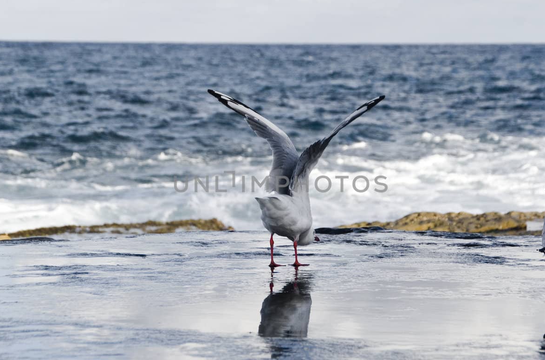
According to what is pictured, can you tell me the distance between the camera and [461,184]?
66.7 feet

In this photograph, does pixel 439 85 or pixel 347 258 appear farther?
pixel 439 85

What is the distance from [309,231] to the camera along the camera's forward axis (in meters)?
7.89

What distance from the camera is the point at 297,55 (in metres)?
77.1

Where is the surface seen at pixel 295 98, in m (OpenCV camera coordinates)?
(1.06, -3.84, 37.50)

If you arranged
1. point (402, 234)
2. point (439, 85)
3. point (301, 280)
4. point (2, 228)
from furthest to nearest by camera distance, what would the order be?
1. point (439, 85)
2. point (2, 228)
3. point (402, 234)
4. point (301, 280)

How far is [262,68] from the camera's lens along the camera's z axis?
184ft

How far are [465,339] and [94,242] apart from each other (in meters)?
5.35

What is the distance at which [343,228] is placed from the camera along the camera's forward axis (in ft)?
33.7

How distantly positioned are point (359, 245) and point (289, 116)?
22.5 m

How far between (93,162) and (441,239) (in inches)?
626

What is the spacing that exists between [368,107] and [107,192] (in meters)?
13.3

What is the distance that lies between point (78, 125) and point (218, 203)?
12856 mm

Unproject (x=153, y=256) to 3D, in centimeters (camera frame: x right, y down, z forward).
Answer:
(-122, 78, 821)

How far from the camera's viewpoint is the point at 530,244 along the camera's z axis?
894cm

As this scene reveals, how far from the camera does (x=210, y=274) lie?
23.4 feet

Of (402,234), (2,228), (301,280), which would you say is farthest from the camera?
(2,228)

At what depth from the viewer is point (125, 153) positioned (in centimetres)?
2459

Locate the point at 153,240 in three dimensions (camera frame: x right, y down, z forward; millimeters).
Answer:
(-1389, 707, 9362)

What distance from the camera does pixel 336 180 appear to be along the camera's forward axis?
20612 mm

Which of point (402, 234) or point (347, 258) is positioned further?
point (402, 234)

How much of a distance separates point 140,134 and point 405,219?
1631cm

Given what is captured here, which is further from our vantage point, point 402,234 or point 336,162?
point 336,162
